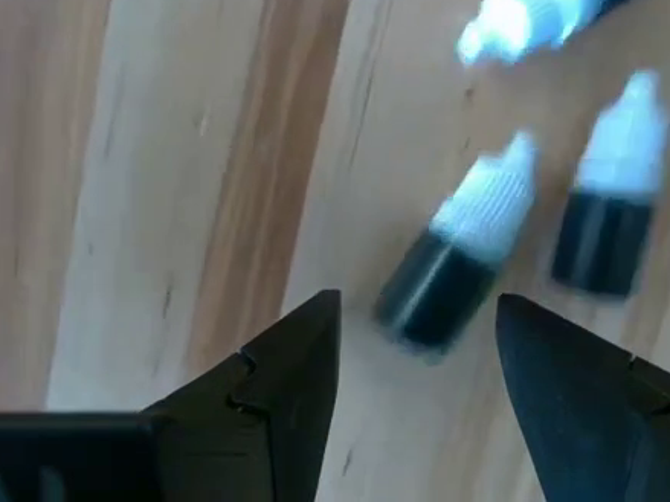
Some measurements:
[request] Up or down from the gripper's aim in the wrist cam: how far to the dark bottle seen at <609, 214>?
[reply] up by 1 inch
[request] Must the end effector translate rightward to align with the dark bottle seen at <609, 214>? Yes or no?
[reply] yes
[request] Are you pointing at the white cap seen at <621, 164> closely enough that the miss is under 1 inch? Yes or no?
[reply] no
